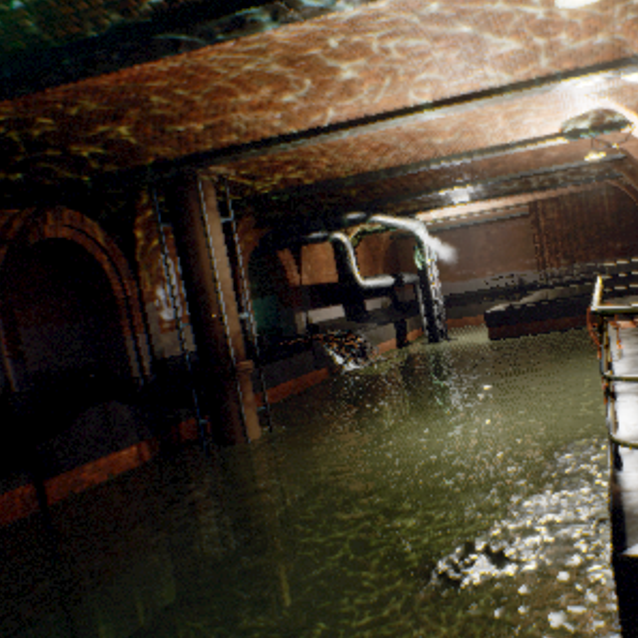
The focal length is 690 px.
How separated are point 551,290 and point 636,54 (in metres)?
20.4

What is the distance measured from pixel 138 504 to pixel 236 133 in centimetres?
786

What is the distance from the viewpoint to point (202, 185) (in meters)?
15.4

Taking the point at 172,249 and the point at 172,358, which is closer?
the point at 172,358

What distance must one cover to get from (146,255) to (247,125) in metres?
8.66

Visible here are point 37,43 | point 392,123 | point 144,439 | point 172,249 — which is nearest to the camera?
point 37,43

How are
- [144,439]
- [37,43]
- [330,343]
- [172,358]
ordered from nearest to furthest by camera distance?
[37,43], [144,439], [172,358], [330,343]

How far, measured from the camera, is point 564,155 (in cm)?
1878

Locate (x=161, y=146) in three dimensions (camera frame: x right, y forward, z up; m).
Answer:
(-2.48, 12.33, 2.86)

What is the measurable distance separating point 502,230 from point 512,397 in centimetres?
1453

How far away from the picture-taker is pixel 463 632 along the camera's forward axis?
13.1 meters

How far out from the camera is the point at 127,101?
10.5m

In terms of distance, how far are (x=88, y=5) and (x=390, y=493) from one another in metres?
18.4

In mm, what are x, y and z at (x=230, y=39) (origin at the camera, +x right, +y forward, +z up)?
(-798, 7222, 2759)

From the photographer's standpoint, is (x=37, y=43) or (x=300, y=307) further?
(x=300, y=307)

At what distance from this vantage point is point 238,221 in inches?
890

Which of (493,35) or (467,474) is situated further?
(467,474)

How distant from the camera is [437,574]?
15995 mm

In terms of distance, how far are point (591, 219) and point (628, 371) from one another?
71.2ft

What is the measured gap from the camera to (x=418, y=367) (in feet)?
114

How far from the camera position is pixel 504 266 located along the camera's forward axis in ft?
130

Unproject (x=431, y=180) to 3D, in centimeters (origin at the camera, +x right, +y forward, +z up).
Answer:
(348, 2038, 411)

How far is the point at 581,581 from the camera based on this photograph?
1287 centimetres
